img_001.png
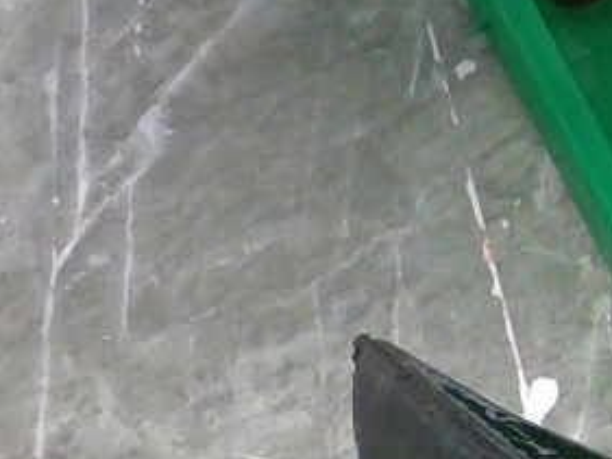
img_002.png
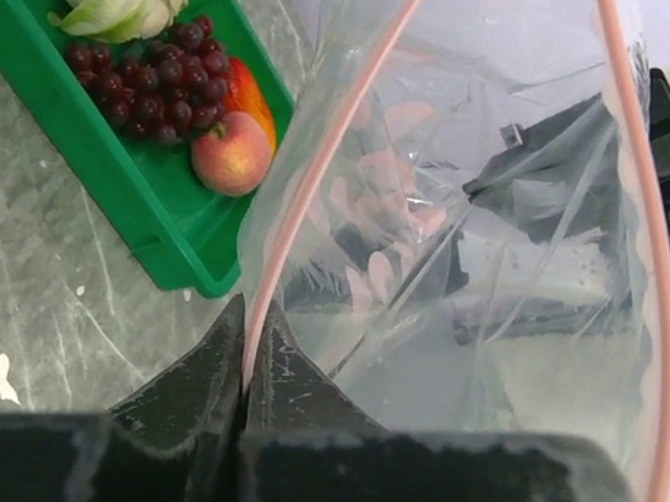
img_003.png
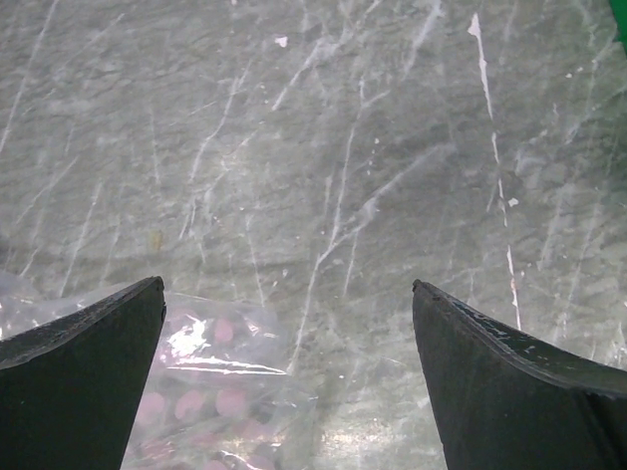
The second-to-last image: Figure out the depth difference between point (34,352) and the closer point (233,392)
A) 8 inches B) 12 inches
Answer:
B
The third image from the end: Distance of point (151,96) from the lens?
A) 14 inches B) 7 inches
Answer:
A
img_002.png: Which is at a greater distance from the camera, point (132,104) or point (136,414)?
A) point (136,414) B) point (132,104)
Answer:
B
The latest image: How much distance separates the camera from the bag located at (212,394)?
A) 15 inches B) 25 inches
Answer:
A
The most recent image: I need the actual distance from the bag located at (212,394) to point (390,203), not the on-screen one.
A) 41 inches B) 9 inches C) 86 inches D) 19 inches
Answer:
B
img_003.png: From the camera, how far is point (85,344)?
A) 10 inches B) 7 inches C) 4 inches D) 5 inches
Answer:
C
